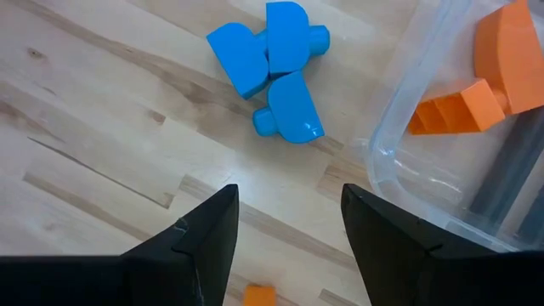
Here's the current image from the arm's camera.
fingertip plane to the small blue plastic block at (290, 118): 6.0 inches
